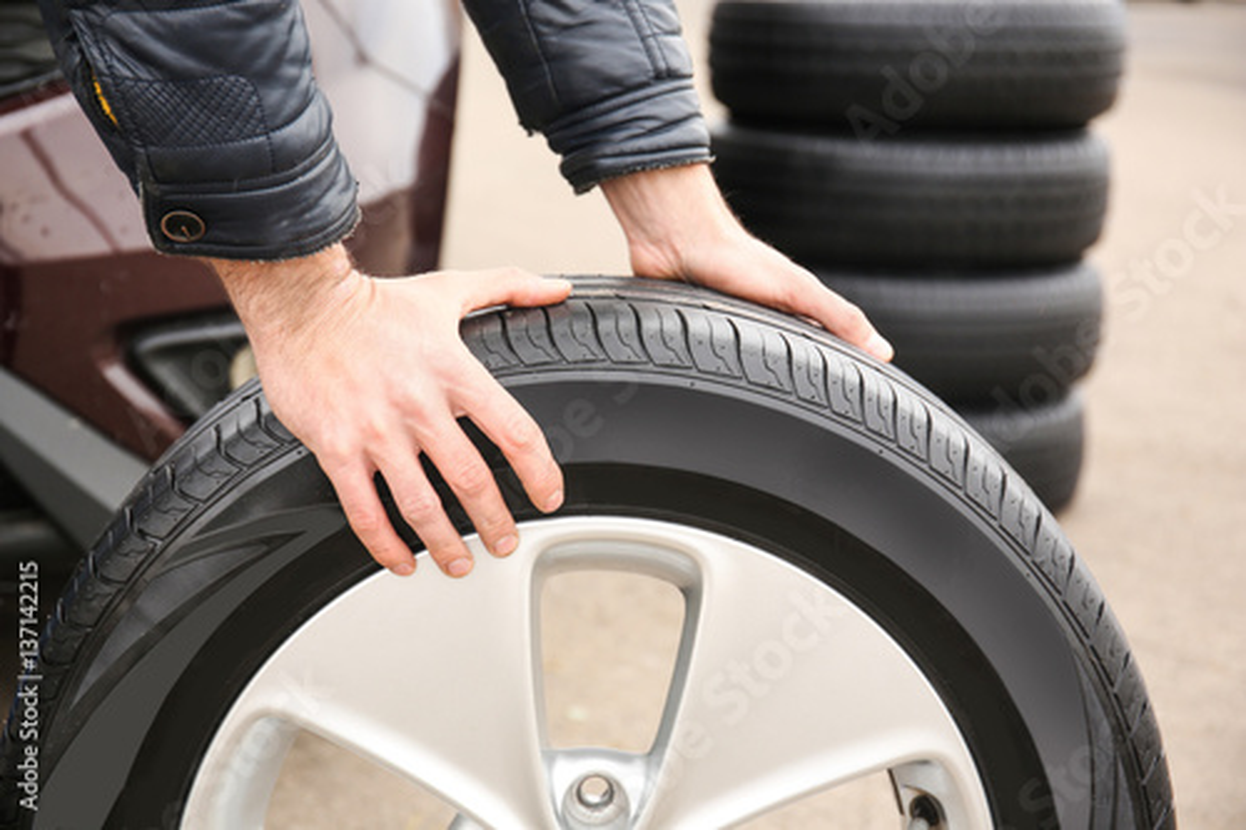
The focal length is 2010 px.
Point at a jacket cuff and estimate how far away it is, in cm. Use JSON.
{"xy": [255, 213], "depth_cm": 110.7}
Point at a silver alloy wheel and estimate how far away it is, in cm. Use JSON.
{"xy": [499, 696], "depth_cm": 117.1}
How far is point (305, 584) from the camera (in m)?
1.145
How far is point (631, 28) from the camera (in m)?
1.324
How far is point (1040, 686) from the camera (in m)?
1.153
